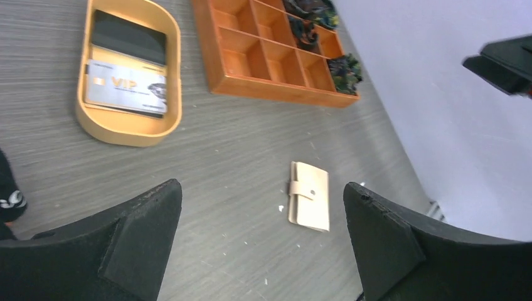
Operator: Moving the grey-white credit card at x=122, y=87 toward the tray at x=259, y=67: is that a move to the left or to the right in this view?
Robot: Right
Operator: The card holder at x=309, y=184 doesn't move. Which way, right or left, does the grey-white credit card at x=122, y=87 need to travel in the image to reach it?
Robot: Right
Operator: If the robot picked up the tray at x=259, y=67, which way would it have to carry it in the image to reach the card holder at x=309, y=184, down or up?
Robot: Down
Operator: Using the card holder at x=309, y=184 as the origin, is the grey-white credit card at x=122, y=87 up or down along the image's vertical axis?
Robot: Up
